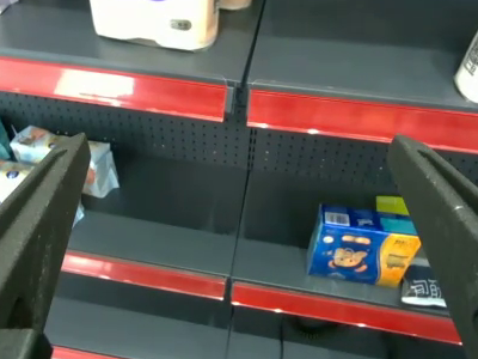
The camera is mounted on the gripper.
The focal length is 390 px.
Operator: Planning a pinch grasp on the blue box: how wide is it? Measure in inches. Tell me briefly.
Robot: I'd put it at 6.4 in.
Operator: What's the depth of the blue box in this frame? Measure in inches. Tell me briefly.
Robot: About 24.3 in from the camera.
